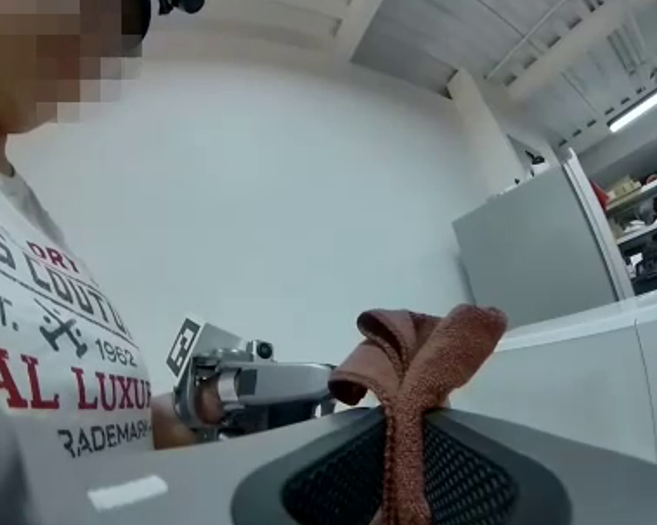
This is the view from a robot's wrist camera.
What's nearer the camera in this picture, the spot at pixel x=227, y=175 or the spot at pixel x=564, y=427? Answer in a sentence.

Pretty sure it's the spot at pixel x=564, y=427.

What distance is the spot at pixel x=430, y=201 from the camera at? Tell me briefly.

Maybe 120.6 cm.

how much farther is the spot at pixel x=467, y=45 compared to the spot at pixel x=201, y=186
Tell me briefly.

by 53.3 cm

Any idea how far the spot at pixel x=430, y=201 is from the spot at pixel x=564, y=427? Tell me briefly.

Close to 114.1 cm.

